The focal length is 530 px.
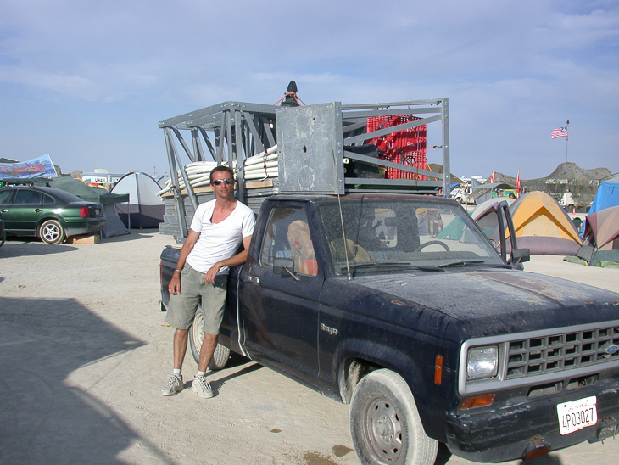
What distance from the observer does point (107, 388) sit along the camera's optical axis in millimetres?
4605

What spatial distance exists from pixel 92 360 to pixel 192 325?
1.05 meters

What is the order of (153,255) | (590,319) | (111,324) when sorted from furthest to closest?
(153,255), (111,324), (590,319)

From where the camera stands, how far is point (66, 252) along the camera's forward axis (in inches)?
546

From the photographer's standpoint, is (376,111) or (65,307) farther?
(65,307)

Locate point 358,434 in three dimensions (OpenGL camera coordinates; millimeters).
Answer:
(301, -1249, -3256)

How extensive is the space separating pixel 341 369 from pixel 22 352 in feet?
12.6

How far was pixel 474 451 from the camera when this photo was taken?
2.61 metres

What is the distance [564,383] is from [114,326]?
216 inches

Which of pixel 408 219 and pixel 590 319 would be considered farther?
pixel 408 219

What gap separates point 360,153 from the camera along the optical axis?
4973mm

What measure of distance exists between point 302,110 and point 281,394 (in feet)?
8.01

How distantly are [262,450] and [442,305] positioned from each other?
5.30ft

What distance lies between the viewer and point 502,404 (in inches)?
107

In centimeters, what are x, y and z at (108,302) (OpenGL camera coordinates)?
(-311, -108, -817)

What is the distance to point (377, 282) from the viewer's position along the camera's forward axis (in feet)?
11.2

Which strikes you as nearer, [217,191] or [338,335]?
[338,335]

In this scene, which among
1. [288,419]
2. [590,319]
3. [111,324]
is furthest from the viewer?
[111,324]

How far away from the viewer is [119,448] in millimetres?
3510

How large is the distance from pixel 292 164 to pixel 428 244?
1.36m

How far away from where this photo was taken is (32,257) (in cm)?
1272

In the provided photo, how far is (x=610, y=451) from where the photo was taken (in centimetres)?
357

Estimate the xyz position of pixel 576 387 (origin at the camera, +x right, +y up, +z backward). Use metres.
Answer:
(1.51, -0.88, -2.99)
